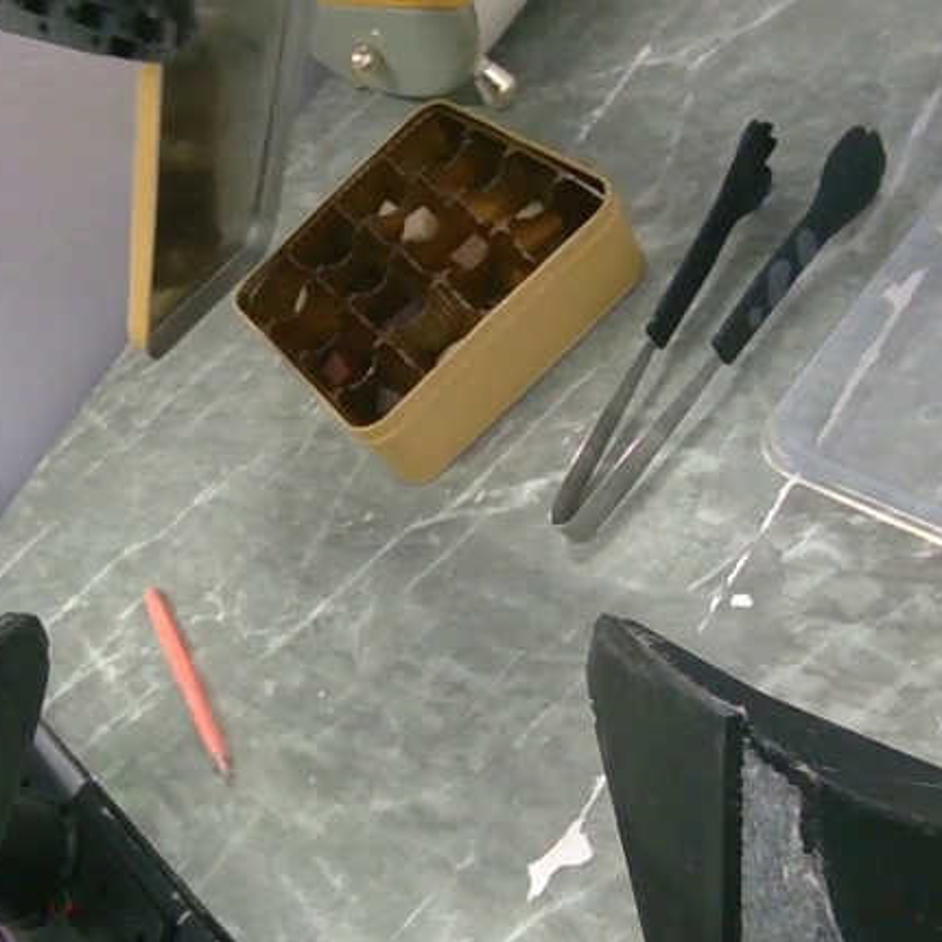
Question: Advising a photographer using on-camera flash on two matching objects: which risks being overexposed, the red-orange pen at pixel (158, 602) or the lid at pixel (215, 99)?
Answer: the lid

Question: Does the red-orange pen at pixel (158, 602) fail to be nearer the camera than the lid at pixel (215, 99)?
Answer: yes

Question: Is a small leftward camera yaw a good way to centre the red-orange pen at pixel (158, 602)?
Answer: yes

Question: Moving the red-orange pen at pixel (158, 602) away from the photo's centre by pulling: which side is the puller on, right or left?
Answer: left

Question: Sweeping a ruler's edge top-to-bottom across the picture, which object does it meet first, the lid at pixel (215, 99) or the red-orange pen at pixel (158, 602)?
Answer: the lid

